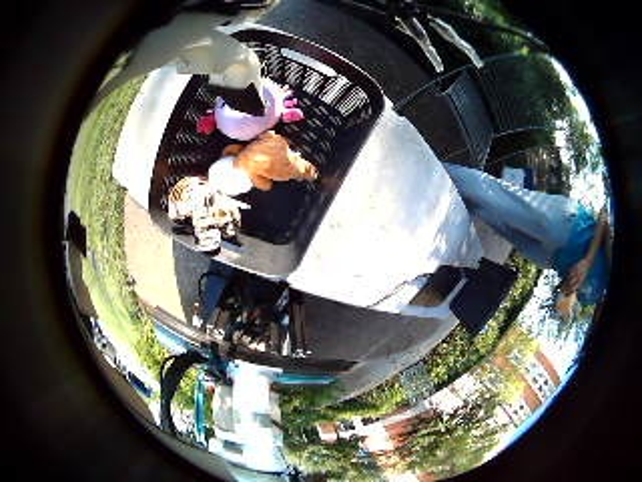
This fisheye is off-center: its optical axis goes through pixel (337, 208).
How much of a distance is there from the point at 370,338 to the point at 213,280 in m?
1.804

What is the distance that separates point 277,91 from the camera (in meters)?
0.193

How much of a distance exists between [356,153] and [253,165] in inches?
6.47

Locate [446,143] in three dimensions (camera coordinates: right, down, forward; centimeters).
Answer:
(95.0, -65.9, 100.1)

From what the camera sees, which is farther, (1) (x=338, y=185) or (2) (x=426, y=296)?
(2) (x=426, y=296)

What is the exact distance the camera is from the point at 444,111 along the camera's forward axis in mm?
901

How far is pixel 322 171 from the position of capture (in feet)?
1.052

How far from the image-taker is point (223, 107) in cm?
15.9

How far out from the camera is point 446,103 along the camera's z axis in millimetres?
881

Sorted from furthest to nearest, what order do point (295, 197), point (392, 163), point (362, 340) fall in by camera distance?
point (362, 340) → point (392, 163) → point (295, 197)

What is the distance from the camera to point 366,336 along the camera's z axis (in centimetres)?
147.2

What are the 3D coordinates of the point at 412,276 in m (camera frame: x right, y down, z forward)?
(0.317, 0.225, 0.555)

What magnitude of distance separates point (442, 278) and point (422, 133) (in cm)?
99.8

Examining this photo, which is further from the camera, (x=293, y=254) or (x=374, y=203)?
(x=374, y=203)

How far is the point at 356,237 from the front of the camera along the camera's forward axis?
42.2 cm

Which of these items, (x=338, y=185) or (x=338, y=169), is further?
(x=338, y=169)

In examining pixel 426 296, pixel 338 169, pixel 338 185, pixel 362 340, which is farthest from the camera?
pixel 362 340

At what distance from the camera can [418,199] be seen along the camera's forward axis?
0.441 meters

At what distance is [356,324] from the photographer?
133.7 centimetres

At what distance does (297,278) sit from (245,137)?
1.243 feet

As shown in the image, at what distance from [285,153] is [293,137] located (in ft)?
0.266

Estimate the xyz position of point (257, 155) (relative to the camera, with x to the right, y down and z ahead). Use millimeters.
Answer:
(-124, -105, 214)

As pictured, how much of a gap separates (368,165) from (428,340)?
3728mm
